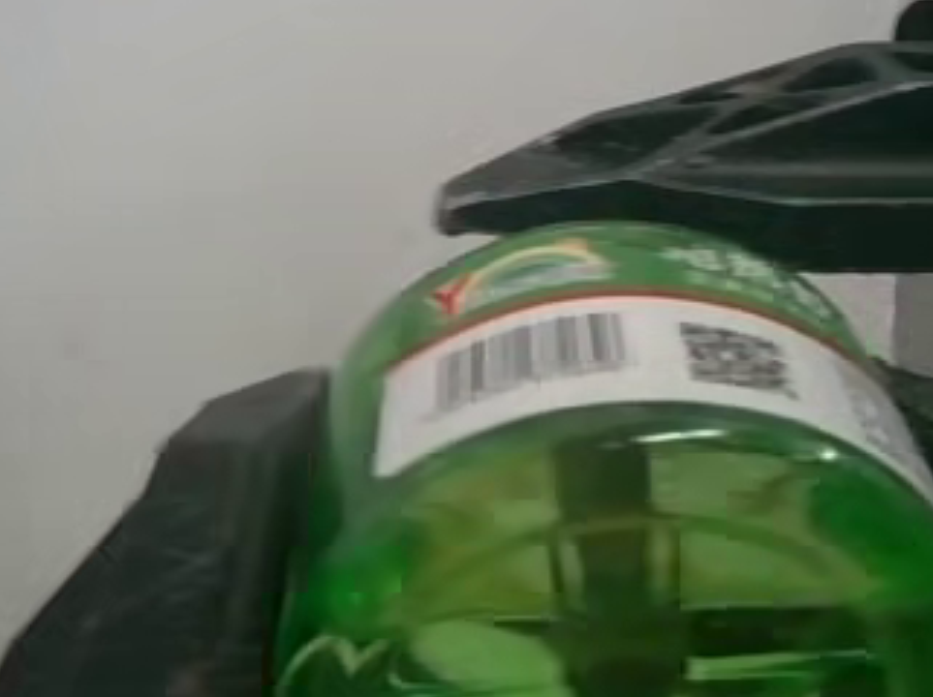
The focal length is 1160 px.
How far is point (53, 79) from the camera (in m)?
0.19
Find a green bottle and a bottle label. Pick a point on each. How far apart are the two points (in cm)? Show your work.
Green bottle: at (632, 634), depth ≈ 7.0 cm
Bottle label: at (568, 349), depth ≈ 7.0 cm
Gap in the image plane ≈ 1.8 cm
Depth gap = 7.0 − 7.0 = 0.0 cm
Straight-line distance = √(gap in the image plane² + depth gap²) = √(1.8² + 0.0²) = 1.8 cm
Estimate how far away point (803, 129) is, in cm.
10.5
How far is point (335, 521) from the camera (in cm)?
6.9
